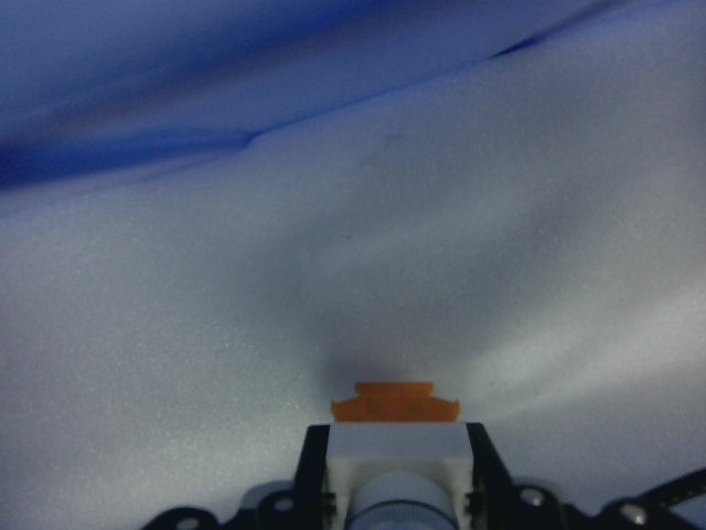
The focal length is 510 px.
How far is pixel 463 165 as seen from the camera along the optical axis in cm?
17.2

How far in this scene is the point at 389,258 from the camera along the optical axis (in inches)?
7.09

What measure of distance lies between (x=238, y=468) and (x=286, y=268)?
0.262 feet

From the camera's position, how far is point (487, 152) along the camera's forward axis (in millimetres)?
172

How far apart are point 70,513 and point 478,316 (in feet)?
0.563

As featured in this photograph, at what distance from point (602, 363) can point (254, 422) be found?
0.433 feet

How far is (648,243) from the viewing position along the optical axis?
0.179 metres

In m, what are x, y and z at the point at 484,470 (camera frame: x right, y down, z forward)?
(0.032, 0.052, 0.127)

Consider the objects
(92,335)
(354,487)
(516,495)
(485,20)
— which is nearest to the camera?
(516,495)

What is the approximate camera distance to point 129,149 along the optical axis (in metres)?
0.171

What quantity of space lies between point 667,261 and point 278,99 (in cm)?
14.7

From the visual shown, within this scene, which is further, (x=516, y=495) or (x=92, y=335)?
(x=92, y=335)

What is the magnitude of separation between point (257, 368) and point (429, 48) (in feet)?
0.412

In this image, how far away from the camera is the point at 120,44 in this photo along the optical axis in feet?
0.535

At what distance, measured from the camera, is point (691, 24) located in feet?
0.530

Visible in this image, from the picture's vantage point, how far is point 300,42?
162 millimetres

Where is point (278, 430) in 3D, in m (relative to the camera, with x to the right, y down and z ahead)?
(-0.030, 0.062, 0.192)

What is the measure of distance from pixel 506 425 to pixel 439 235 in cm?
7.8

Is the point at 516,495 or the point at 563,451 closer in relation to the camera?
the point at 516,495

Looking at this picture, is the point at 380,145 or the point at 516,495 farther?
the point at 380,145

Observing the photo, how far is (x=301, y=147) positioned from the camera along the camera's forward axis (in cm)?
17.1

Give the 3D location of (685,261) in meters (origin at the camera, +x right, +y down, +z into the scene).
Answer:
(0.117, -0.001, 0.181)

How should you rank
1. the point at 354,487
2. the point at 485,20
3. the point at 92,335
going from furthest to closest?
the point at 92,335 > the point at 485,20 > the point at 354,487
